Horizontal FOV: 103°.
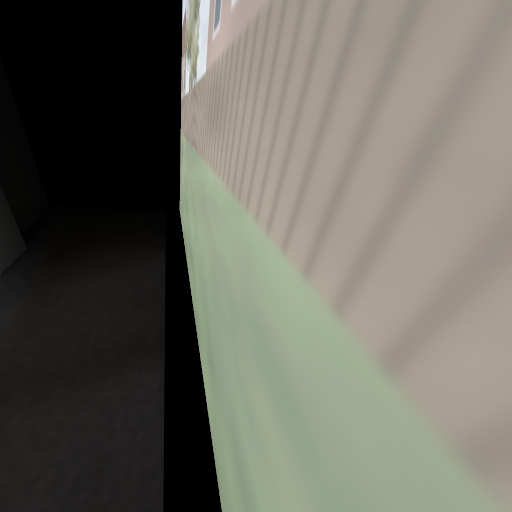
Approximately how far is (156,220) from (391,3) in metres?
3.620

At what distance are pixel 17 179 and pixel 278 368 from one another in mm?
3500

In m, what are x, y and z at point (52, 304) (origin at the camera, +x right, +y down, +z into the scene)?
(-1.670, 0.398, 1.651)

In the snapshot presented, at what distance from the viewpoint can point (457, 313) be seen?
0.168 m

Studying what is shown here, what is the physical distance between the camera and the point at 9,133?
2.180 meters

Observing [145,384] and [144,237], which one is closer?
[145,384]

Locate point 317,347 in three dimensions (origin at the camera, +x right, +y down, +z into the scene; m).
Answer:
(0.100, 0.149, 0.328)

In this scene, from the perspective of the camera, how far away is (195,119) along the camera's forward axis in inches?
66.03

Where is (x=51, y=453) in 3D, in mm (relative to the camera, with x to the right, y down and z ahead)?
(-991, 957, 974)

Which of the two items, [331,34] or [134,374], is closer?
[331,34]

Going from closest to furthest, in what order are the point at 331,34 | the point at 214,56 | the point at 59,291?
the point at 331,34 → the point at 214,56 → the point at 59,291

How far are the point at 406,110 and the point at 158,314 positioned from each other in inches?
78.19

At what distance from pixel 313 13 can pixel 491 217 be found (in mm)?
412

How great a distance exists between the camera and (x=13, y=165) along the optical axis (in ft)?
7.316

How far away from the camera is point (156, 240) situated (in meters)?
2.811

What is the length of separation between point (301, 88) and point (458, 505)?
1.798 feet

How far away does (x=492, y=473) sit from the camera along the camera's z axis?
15.1 cm

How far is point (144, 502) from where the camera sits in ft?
2.978

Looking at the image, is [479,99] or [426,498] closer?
[479,99]

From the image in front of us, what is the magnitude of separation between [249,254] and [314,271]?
0.959ft

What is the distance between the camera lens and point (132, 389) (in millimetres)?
1263

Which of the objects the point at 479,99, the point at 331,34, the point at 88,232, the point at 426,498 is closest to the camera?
the point at 479,99

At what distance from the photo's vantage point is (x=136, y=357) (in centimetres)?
143.1
